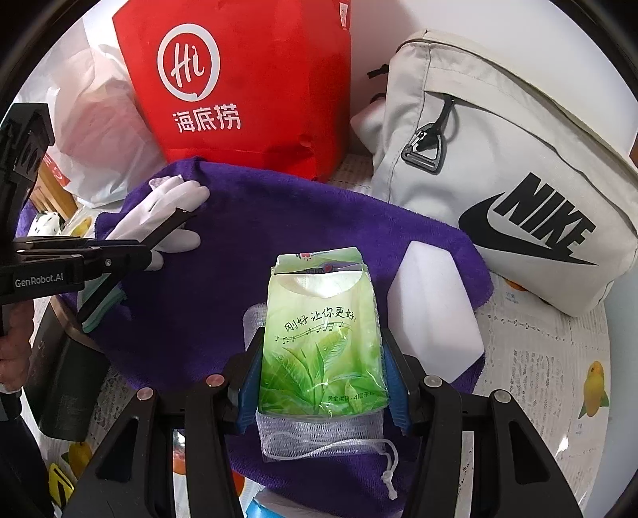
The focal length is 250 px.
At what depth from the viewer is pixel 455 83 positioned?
0.395 feet

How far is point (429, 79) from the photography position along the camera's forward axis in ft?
0.44

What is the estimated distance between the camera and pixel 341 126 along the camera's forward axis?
0.768 ft

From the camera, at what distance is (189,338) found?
16.4cm

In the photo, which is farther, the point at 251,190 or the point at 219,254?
the point at 251,190

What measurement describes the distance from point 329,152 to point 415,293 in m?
0.17

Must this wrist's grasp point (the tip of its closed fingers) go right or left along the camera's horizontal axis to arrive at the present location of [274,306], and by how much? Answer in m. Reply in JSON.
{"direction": "left", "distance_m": 0.024}

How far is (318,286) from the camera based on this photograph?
115 mm

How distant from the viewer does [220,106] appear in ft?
0.56

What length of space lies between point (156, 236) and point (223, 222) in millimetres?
73

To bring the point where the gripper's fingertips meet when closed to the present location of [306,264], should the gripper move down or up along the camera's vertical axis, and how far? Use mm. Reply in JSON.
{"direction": "up", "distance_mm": 40}

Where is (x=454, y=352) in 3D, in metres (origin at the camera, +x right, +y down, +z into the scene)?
(0.056, 0.035, 0.091)

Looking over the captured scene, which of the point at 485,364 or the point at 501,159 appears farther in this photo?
the point at 485,364

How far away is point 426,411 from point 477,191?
0.15m

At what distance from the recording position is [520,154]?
116 millimetres

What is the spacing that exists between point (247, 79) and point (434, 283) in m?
0.20

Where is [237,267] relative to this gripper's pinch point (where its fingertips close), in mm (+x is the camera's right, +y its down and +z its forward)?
(-74, -39, 68)

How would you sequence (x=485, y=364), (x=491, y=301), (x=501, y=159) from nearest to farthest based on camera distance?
1. (x=501, y=159)
2. (x=485, y=364)
3. (x=491, y=301)

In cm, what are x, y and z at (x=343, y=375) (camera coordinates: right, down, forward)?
(0.7, 4.2, 9.1)

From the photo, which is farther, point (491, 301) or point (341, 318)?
point (491, 301)

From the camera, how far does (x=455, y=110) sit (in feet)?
0.43

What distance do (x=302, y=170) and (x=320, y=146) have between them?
0.03 meters

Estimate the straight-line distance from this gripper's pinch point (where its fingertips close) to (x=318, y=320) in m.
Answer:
0.03

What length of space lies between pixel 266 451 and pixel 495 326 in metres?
0.19

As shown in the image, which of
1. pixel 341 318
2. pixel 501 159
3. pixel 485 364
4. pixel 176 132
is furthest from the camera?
pixel 176 132

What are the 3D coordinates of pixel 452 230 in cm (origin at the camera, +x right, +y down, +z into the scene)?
(9.9, -3.2, 17.0)

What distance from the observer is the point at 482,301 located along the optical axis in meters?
0.14
